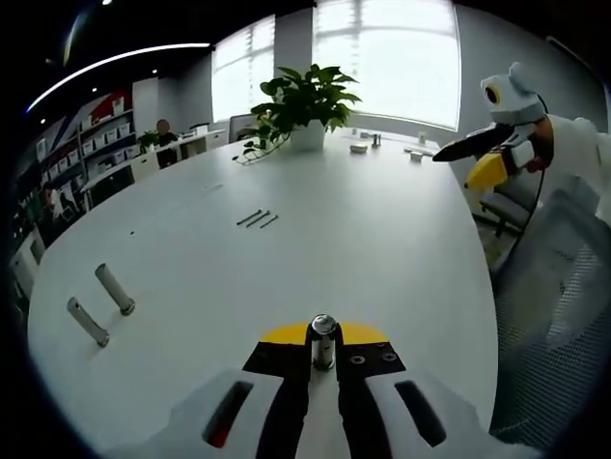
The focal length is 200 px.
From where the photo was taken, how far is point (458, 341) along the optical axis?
12.8 cm

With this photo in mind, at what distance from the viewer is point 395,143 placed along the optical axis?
40.50 inches

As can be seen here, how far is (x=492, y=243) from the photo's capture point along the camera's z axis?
126.2 cm

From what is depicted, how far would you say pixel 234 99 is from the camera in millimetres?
2972

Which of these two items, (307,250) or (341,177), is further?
(341,177)

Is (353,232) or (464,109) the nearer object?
(353,232)

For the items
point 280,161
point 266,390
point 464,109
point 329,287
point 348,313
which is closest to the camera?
point 266,390

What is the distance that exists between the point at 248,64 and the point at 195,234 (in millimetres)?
3615

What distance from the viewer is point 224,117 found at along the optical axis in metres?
3.27

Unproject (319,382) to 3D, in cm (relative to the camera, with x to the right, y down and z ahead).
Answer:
(0.8, 11.4, 12.1)

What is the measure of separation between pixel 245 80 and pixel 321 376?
380.2 centimetres

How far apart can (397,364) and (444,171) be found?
2.442ft

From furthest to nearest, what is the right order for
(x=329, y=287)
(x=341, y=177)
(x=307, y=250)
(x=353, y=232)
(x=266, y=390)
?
1. (x=341, y=177)
2. (x=353, y=232)
3. (x=307, y=250)
4. (x=329, y=287)
5. (x=266, y=390)

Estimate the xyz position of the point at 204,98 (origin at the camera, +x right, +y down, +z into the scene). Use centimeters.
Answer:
(-222.2, -279.5, 331.1)

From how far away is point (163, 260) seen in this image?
0.798ft

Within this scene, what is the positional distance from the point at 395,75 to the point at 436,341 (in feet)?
8.13

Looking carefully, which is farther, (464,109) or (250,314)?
(464,109)

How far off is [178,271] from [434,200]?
1.592 feet

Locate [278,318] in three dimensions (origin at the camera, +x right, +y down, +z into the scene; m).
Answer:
(-0.026, 0.081, 0.174)

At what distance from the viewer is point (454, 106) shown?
144.2 centimetres

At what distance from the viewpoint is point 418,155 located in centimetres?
67.9

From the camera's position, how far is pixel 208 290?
0.661 feet

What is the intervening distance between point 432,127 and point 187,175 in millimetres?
2243
